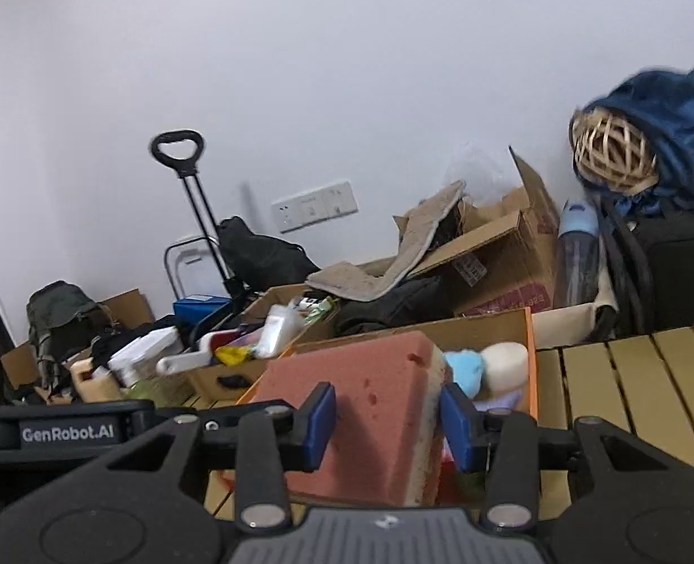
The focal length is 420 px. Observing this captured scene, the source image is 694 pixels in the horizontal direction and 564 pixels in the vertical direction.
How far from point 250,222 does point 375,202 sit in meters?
0.400

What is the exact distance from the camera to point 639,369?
356mm

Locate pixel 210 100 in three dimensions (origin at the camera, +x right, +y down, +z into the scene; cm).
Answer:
(-42.0, -54.4, 113.7)

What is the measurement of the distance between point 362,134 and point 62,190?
1382mm

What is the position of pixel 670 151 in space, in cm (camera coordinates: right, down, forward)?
(60.0, -25.6, 58.6)

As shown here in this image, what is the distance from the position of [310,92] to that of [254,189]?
330mm

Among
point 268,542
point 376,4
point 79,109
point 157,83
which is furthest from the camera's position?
point 79,109

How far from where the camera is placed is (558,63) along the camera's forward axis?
0.785 meters

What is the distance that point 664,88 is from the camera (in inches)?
22.84

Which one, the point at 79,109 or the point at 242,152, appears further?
the point at 79,109

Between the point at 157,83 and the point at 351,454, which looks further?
the point at 157,83

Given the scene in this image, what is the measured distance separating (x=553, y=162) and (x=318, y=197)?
2.024ft

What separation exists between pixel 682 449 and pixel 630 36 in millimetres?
929

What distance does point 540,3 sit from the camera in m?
0.744

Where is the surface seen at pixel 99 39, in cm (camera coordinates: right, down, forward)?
(-96.8, -92.1, 119.0)

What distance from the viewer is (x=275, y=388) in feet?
0.610

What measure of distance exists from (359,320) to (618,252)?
381 millimetres

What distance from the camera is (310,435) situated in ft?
0.332

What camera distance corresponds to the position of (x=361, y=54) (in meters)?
0.947

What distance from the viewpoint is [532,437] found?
0.080m

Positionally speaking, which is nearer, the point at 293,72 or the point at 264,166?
the point at 293,72

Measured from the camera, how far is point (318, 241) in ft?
3.868

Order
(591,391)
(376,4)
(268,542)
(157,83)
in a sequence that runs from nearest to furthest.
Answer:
1. (268,542)
2. (591,391)
3. (376,4)
4. (157,83)
